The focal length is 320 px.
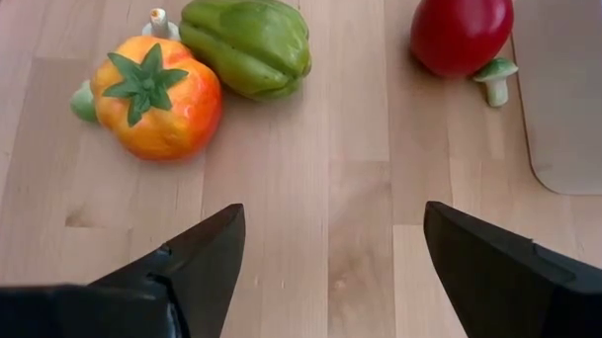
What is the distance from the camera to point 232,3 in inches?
8.53

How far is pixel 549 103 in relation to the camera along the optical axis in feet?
0.772

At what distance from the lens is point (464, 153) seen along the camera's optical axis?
0.840 feet

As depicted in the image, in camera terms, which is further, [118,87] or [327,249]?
[327,249]

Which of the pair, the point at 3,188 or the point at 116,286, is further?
the point at 3,188

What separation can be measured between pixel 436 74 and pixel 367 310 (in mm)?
195

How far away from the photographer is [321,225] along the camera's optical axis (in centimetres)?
23.7

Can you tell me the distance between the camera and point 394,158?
25.2 centimetres

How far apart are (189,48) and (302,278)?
0.182m

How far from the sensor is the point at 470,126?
262mm

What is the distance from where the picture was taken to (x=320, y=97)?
10.20 inches

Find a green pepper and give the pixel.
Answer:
(247,42)

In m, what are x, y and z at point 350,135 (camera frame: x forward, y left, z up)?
(0.254, -0.039, 0.026)

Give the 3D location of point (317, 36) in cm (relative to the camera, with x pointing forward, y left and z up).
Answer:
(27.1, -1.4, 11.2)

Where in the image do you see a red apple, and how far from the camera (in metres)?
(462,28), 0.221 metres

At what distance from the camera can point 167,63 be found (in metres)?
0.193

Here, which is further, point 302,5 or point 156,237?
point 302,5

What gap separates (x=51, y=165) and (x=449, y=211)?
26.6 centimetres

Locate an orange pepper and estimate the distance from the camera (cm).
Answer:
(158,97), 18.7 cm

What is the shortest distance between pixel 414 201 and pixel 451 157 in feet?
0.155
